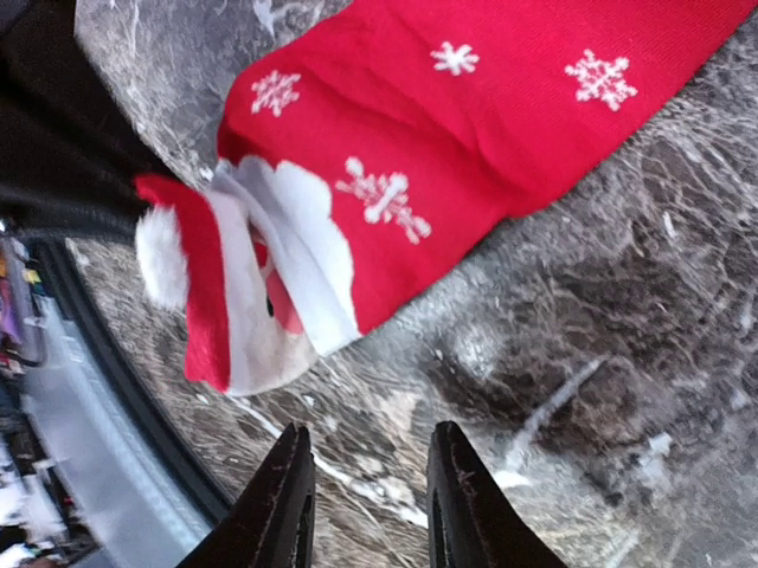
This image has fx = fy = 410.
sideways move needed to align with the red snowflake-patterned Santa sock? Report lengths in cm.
Right: 0.9cm.
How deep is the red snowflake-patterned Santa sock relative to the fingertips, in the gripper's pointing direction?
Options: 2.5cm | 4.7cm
4.7cm
